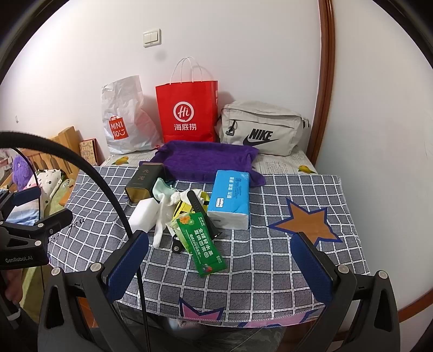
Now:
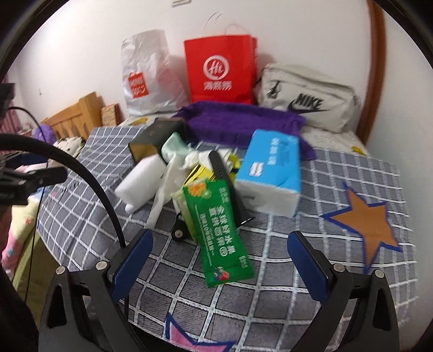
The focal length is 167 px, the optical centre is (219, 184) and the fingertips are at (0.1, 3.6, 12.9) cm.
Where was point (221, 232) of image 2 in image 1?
[203, 243]
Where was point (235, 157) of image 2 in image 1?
[205, 193]
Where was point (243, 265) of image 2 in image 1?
[219, 261]
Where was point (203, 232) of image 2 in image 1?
[192, 244]
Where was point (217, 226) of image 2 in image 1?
[200, 240]
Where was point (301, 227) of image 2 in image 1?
[253, 235]
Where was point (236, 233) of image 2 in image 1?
[212, 243]
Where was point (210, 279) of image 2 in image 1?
[201, 272]
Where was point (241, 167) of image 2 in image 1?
[210, 201]
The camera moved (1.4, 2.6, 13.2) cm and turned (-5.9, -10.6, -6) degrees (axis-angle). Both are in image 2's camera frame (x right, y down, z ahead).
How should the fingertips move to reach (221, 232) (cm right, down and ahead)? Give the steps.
Match in image 1: (203, 243)
Lens distortion: small
Corrected for the turn = (203, 243) rotated by (5.9, 10.6, 6) degrees = (229, 224)
Parallax in x = 229 − 221 = 8 px, too small to triangulate
Depth by eye ≈ 18.5 cm
Right of the camera ≈ 0.2 cm
Down from the camera ≈ 5.5 cm
From the fingertips = (right, down, depth) − fingertips = (0.2, 5.5, 18.5) − (0.1, 3.6, 12.9) = (0.1, 1.9, 5.6) cm
Between the fingers? no
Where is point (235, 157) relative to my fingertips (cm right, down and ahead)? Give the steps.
Match in image 1: (205, 193)
Lens distortion: small
Corrected for the turn = (205, 193) rotated by (5.9, 10.6, 6) degrees = (236, 176)
Parallax in y = 176 − 157 = 19 px
Pixels from centre = 176 − 184 = -8 px
Depth = (focal length × move down − pixels from centre × move ahead) / parallax = (167 × 2.6 − (-8) × 13.2) / 19 = (434.2 − (-105.6)) / 19 = 539.8 / 19 = 28.4 cm
Right of the camera ≈ 2.6 cm
Down from the camera ≈ -4.5 cm
From the fingertips = (right, down, depth) − fingertips = (2.6, -4.5, 28.4) − (0.1, 3.6, 12.9) = (2.5, -8.1, 15.5) cm
Between the fingers? no
